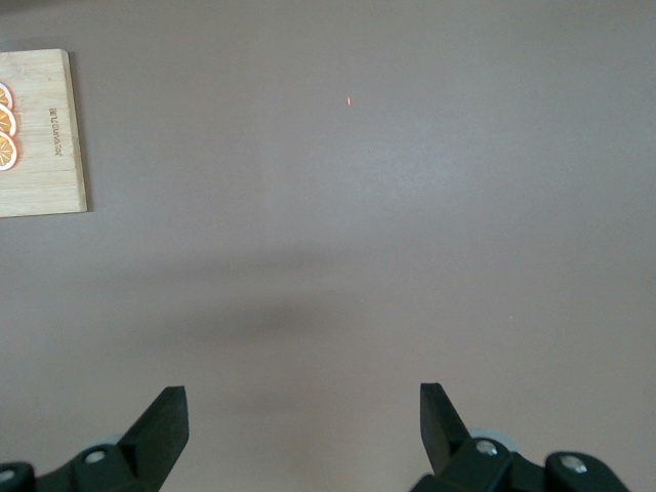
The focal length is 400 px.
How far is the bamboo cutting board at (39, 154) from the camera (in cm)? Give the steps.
Real size ≈ 23.4 cm
Edge pixels: (32, 51), (43, 213)
Apparent size = √((43 - 32)² + (213 - 51)²) = 162 px
Depth = focal length × real size / apparent size = 400 × 23.4 / 162 = 57.8 cm
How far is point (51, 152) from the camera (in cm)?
58.8
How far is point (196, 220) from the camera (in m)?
0.609
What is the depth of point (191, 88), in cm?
58.7
